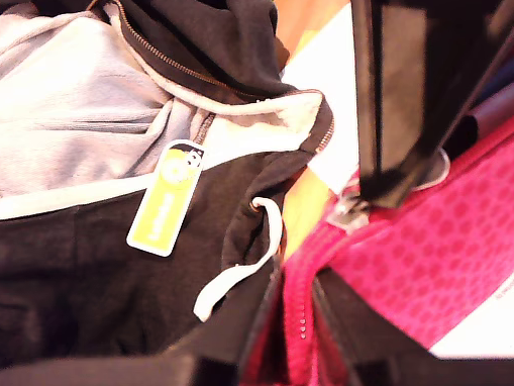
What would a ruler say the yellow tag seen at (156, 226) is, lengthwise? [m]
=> 0.101 m.
